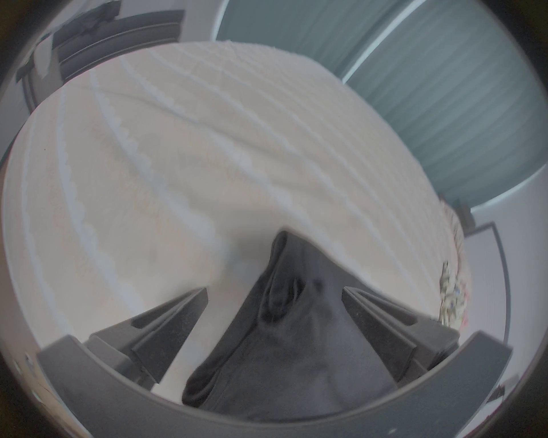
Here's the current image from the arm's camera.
The point at (180,186) lies at roughly 111 mm from the camera.
Of the point at (364,135) and the point at (202,208), the more remote from the camera is the point at (364,135).
The depth of the point at (247,101) is 192 mm.
The distance between the lens and the point at (181,301) is 68 mm.
The point at (231,325) appears at a camera distance of 92 mm.
Between the point at (180,186) and the point at (231,325), the distance is 118 mm.
Along the camera's viewing axis, the point at (219,236) is 112 mm out.
The real-world distance between the point at (181,301) and the point at (219,236) is approximately 56 mm.
